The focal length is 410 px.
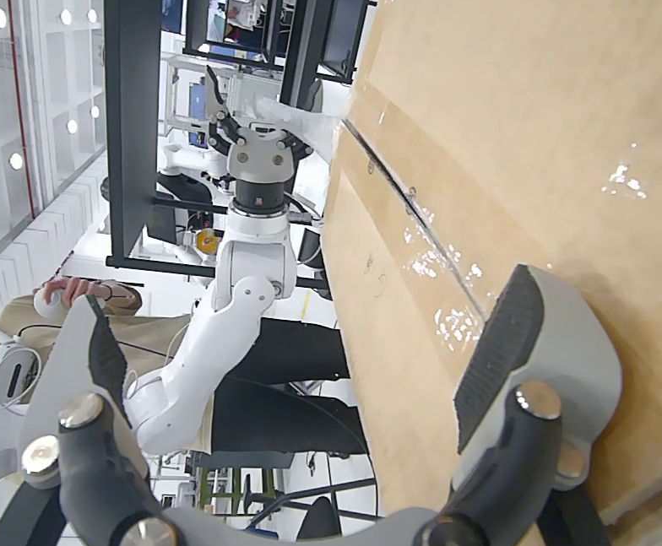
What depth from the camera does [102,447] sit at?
2.73 inches

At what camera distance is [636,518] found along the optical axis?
80mm

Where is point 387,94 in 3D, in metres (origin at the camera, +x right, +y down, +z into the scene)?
(0.033, -0.103, 0.238)

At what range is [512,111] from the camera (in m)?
0.13

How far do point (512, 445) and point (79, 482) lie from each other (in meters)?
0.07

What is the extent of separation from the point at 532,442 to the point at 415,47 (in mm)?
202

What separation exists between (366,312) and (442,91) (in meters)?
0.13

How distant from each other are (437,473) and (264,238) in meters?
0.37

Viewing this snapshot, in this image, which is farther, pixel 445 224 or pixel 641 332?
pixel 445 224

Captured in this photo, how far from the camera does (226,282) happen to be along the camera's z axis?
0.49 m

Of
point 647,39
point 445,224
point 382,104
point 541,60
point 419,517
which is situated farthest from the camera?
point 382,104

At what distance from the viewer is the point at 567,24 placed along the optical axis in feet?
0.36

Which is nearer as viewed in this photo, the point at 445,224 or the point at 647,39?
the point at 647,39

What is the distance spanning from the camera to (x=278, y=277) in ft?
1.62

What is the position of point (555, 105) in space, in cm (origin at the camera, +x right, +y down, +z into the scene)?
(6.4, -4.7, 11.4)

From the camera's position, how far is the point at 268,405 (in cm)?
94.1

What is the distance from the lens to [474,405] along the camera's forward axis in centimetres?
8.6

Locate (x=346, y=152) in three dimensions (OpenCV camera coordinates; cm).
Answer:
(1.0, -8.9, 31.0)

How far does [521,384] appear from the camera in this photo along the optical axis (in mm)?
76

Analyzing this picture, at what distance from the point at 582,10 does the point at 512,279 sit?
0.08m

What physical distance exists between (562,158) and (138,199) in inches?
35.00

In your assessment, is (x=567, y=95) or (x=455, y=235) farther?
(x=455, y=235)

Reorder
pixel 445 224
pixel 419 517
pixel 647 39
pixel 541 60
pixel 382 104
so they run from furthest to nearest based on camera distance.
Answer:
pixel 382 104
pixel 445 224
pixel 541 60
pixel 647 39
pixel 419 517
